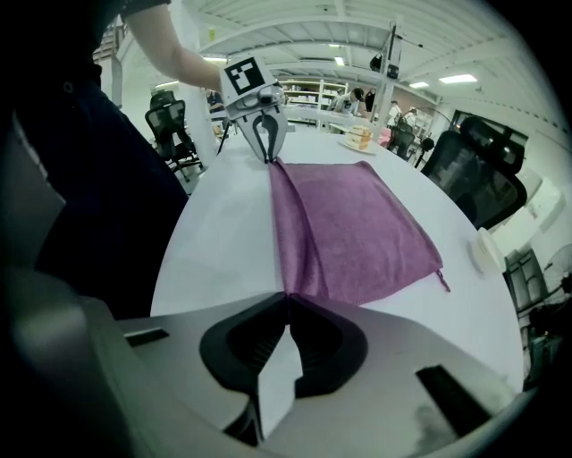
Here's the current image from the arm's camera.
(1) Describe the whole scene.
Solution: A person in dark clothes stands at the left of a white table, where a hand-held gripper with a black-and-white square marker is at the corner of a purple cloth. Another gripper's black jaws are at the near edge of the cloth. Behind them is a bright, busy room with office chairs, shelves and other people.
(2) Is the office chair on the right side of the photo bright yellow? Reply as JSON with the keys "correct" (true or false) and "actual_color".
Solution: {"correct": false, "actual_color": "black"}
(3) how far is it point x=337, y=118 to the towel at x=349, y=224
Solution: 50 in
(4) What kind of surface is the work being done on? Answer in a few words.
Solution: A white tabletop
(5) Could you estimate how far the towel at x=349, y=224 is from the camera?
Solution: 7 in
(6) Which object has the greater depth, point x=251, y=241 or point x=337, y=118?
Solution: point x=337, y=118
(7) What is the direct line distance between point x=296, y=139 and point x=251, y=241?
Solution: 17 in
